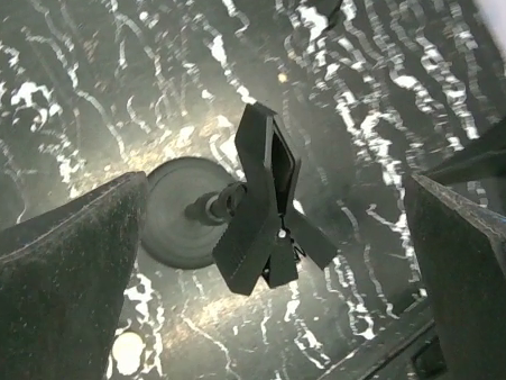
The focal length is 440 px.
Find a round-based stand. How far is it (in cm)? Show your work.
Location: (181, 241)
Endpoints: (175, 266), (195, 158)
Size in pixels = sqrt((195 - 175)^2 + (266 - 158)^2) = 110 px
Real size: about 10.7 cm
Distance = focal length * real size / size in pixels = 440 * 10.7 / 110 = 42.8 cm
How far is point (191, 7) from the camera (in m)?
0.481
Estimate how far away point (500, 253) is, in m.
0.087
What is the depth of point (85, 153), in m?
0.417
